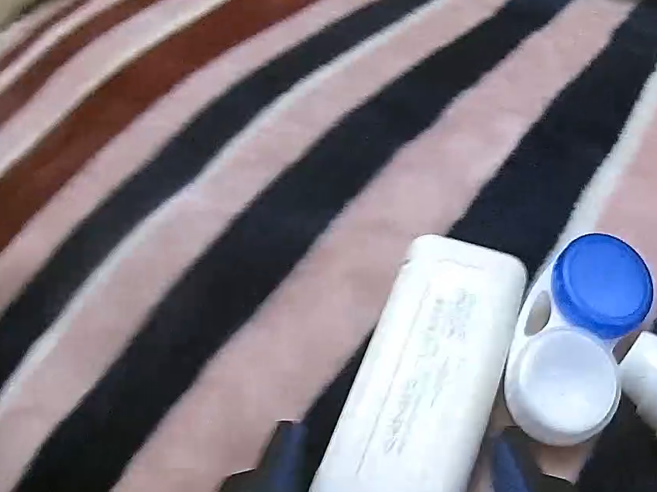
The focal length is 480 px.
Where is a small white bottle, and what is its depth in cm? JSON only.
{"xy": [390, 483], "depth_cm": 10.4}
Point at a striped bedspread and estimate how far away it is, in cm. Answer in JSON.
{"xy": [222, 145], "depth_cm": 18.4}
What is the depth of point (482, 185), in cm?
16.0
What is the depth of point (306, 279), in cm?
14.8
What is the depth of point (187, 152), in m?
0.185
